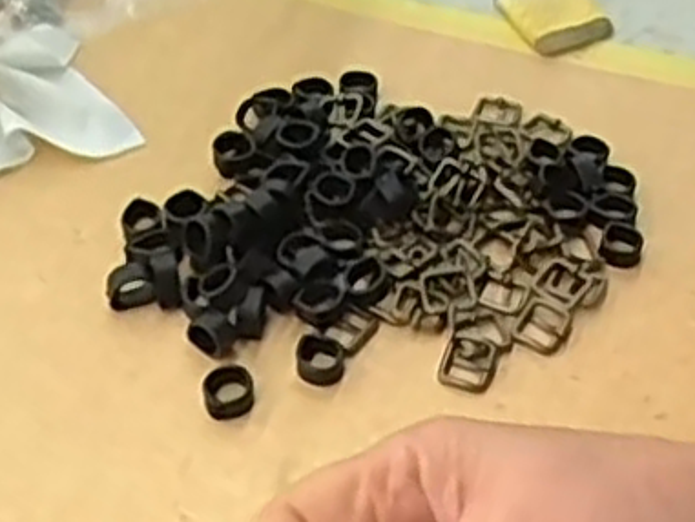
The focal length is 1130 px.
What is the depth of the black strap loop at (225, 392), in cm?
40.8
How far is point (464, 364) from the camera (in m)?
0.420
